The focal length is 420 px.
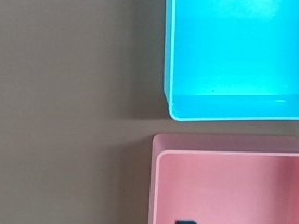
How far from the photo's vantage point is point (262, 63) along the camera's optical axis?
0.65 metres

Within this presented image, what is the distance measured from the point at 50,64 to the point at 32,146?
0.433 ft

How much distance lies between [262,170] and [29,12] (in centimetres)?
42.7

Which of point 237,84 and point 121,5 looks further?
point 237,84

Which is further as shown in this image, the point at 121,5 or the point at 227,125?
the point at 227,125

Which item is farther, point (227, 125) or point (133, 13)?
point (227, 125)

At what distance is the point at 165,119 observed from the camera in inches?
25.56

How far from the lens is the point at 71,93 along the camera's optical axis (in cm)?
62.0

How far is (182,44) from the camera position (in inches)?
24.63

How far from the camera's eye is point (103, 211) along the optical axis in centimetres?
67.7

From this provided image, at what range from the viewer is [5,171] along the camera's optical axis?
63.9 cm

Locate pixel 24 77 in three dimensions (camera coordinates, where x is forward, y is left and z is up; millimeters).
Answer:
(604, 186, 51)

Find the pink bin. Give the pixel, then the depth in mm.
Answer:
(241,218), 703 mm

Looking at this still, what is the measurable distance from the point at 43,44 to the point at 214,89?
0.26 metres

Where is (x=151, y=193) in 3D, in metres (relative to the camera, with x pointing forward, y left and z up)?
(0.650, 0.000, -0.121)

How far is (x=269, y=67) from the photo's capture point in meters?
0.65

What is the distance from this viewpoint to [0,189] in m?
0.65

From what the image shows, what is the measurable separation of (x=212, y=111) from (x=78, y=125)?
19.9 cm
